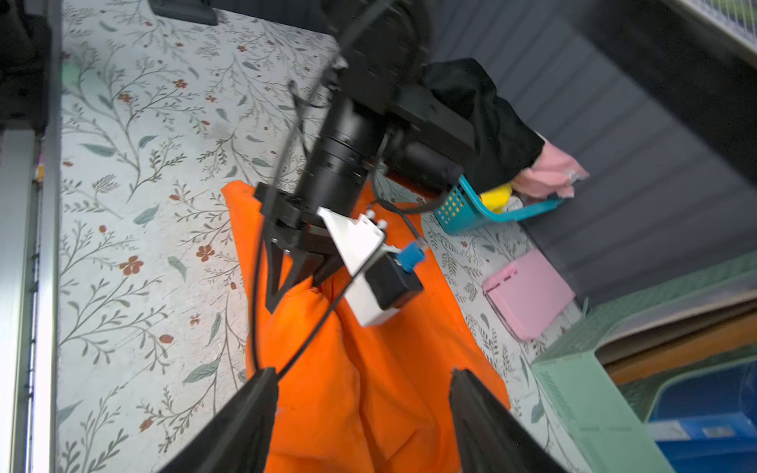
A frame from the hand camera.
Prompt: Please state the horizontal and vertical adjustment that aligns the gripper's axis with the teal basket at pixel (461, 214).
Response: right by 143 millimetres, then down by 74 millimetres

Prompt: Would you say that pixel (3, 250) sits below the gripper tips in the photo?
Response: no

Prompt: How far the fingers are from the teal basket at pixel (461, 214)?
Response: ~361 millimetres

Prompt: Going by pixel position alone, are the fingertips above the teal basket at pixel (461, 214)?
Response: no

